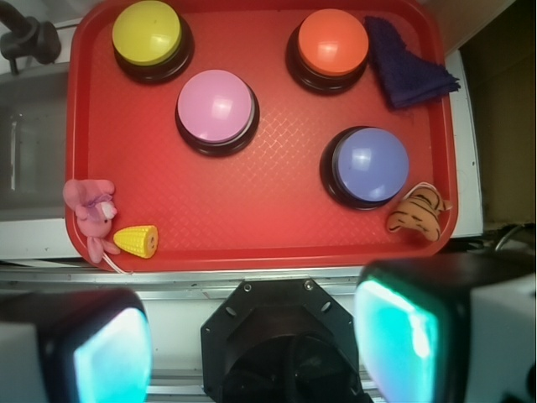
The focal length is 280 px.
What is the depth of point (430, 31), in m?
0.286
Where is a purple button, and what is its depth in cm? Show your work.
Position in the image: (369, 164)
Opposite edges: (342, 138), (397, 192)
Span in the image = √((397 − 342)² + (192 − 138)²) = 77 px
Physical span ≈ 7.5 cm
Depth = focal length × physical span / span in the image = 280 × 7.5 / 77 = 27.3 cm
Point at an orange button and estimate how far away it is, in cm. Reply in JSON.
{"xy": [333, 43], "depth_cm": 26.6}
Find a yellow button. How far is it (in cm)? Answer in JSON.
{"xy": [148, 32], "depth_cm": 26.8}
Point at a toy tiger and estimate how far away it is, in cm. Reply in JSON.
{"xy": [417, 212], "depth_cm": 26.6}
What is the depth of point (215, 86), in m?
0.265
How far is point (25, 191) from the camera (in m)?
0.296
